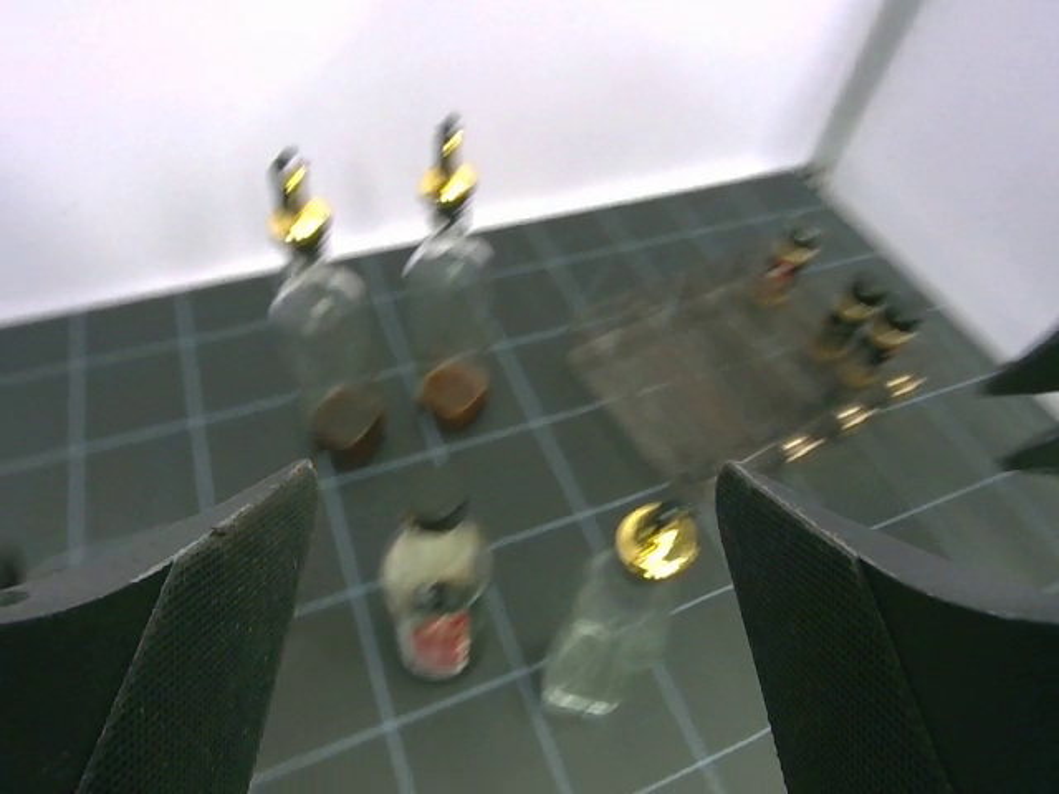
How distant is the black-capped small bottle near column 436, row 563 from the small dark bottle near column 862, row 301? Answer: 0.535 m
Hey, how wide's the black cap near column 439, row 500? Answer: 0.026 m
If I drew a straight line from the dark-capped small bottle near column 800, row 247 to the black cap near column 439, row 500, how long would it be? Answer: 0.563 m
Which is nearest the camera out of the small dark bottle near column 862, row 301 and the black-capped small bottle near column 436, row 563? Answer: the black-capped small bottle
